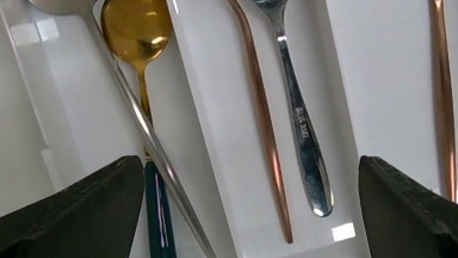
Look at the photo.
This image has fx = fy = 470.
**Question:** If this photo were mirrored horizontally, which would appear on the right, the silver fork at (286, 61) or the dark green handle at (160, 234)?
[A] the dark green handle
[B] the silver fork
**Answer:** A

**Question:** If the silver fork at (286, 61) and the dark green handle at (160, 234) are sorted by x with reverse=True, which ends up last, the silver fork at (286, 61) or the dark green handle at (160, 234)?
[A] the dark green handle
[B] the silver fork
**Answer:** A

**Question:** Measuring distance in pixels from the image's bottom edge, which of the copper fork at (257, 85) or the dark green handle at (160, 234) is closer?
[A] the dark green handle
[B] the copper fork
**Answer:** A

